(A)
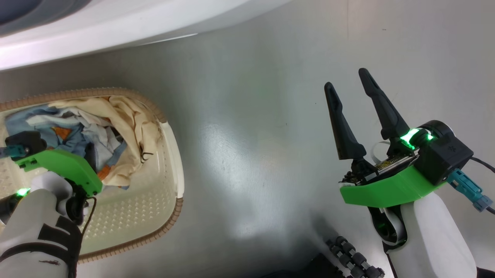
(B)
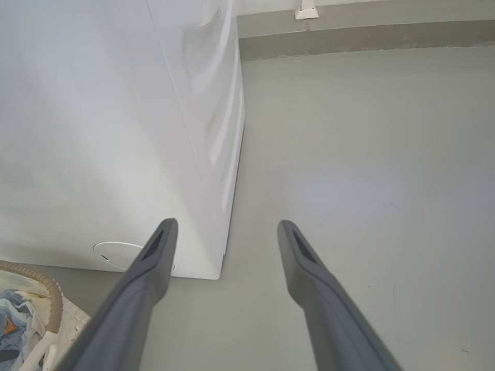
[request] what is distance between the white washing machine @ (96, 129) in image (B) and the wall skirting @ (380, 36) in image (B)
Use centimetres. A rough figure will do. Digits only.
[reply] 83
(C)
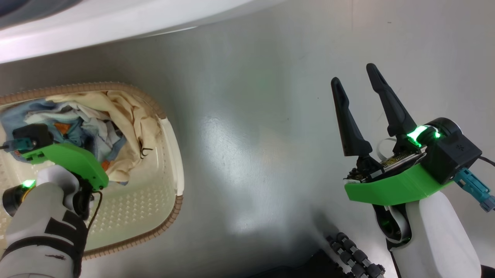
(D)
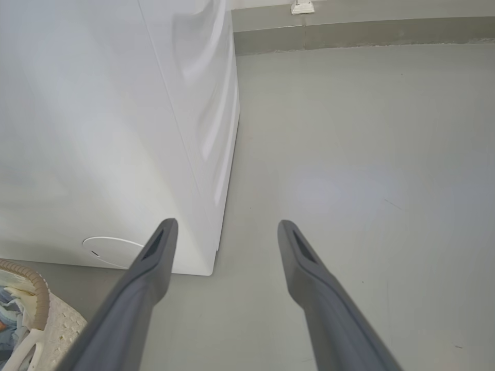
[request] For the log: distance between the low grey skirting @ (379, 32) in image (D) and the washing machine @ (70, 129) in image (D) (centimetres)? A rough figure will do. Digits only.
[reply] 84
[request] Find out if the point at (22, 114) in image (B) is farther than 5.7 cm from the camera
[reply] yes
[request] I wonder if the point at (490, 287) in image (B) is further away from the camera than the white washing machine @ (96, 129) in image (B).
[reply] yes
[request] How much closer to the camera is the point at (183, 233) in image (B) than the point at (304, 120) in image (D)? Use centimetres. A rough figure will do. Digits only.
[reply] 32
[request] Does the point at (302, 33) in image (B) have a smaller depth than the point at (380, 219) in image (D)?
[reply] no
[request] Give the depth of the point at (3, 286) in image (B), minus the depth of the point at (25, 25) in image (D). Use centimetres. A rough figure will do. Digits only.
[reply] 21
